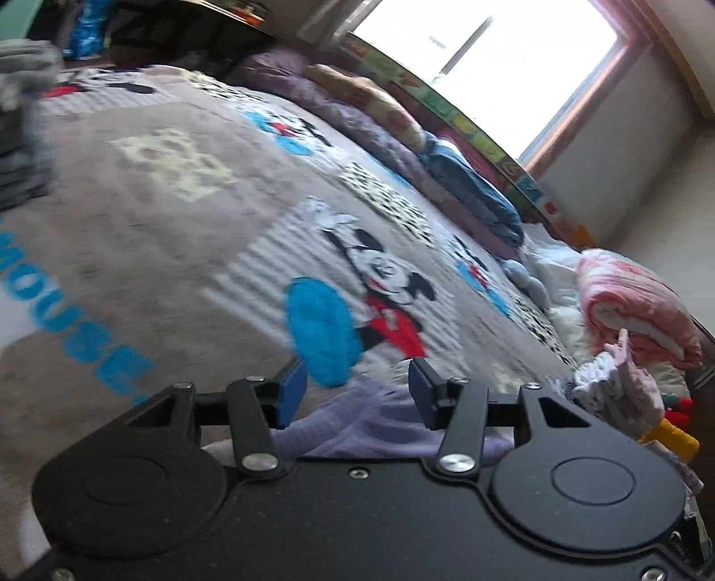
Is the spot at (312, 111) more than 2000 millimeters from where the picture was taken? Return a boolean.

False

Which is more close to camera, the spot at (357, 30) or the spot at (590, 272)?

The spot at (590, 272)

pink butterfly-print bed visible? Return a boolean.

False

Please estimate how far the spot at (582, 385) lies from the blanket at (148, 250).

About 745 millimeters

